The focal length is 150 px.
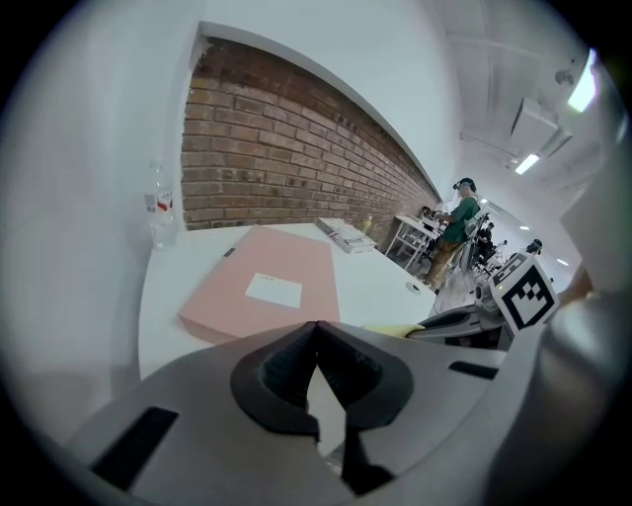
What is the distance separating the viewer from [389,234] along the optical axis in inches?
84.38

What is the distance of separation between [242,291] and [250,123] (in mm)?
643

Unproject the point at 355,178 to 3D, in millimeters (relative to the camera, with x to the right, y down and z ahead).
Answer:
(302, -531, 1013)

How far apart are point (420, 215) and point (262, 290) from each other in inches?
142.87

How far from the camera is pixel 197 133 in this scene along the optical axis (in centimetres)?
37.6

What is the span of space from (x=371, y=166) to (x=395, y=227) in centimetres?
142.5

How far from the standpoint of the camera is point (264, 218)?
0.765m

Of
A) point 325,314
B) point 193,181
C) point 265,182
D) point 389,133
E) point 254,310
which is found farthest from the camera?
point 389,133

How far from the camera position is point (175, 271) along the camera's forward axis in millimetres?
263

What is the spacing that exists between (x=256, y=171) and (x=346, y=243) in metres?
0.507

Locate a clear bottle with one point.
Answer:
(161, 215)

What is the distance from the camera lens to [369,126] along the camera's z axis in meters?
0.804

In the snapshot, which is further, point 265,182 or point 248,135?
point 265,182

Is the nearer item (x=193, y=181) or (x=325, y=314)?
(x=325, y=314)

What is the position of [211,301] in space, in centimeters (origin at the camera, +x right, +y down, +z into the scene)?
(-14.9, 7.5, 18.7)

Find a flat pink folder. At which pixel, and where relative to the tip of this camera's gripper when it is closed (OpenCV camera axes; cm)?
(269, 286), offset (-8.5, 0.8, 13.7)

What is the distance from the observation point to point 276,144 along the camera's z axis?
581 mm

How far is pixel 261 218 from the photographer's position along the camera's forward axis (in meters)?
0.755

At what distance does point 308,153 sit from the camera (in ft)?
2.297
